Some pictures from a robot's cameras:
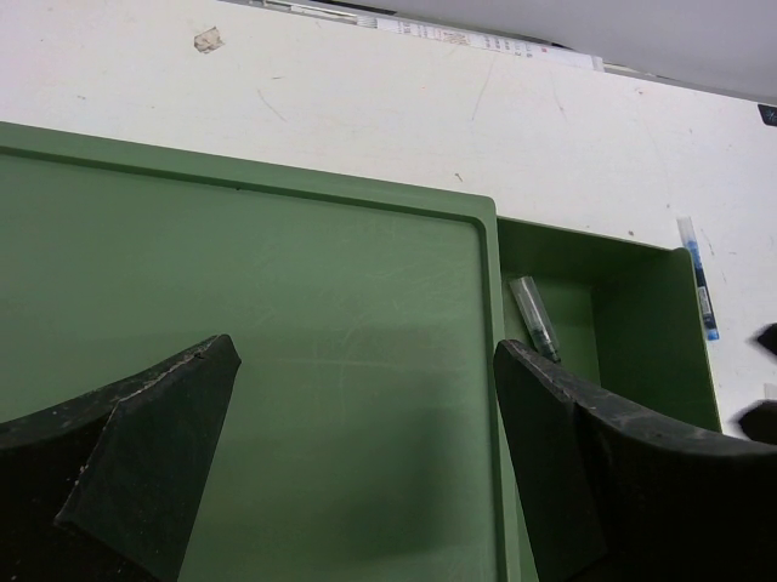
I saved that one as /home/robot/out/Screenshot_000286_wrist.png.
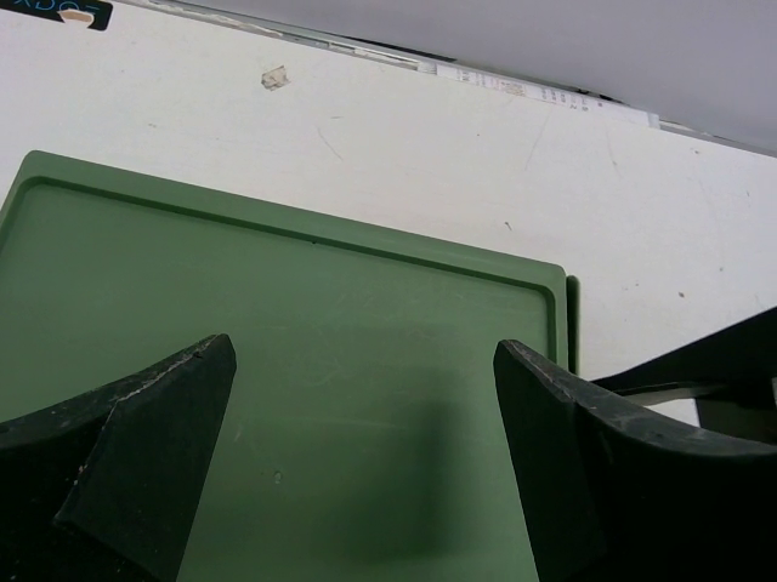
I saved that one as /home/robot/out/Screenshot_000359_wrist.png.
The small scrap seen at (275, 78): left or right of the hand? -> Left!
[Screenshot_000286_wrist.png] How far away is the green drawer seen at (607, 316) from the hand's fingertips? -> Distance is 7.4 in.
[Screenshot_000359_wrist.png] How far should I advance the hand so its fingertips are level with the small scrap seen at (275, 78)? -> 14.5 in.
